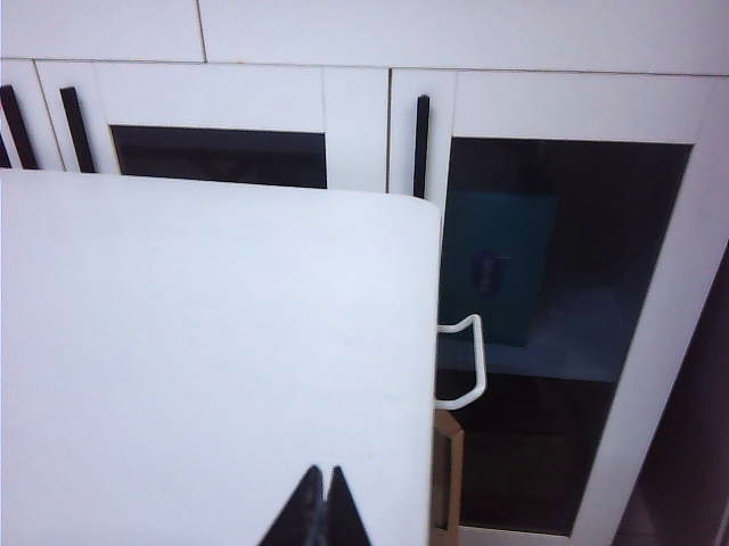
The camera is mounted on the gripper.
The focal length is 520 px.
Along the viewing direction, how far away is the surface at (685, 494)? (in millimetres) 734
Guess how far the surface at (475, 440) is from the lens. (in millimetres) 816
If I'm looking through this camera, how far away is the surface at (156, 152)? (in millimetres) 625
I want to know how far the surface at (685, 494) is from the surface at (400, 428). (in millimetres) 684
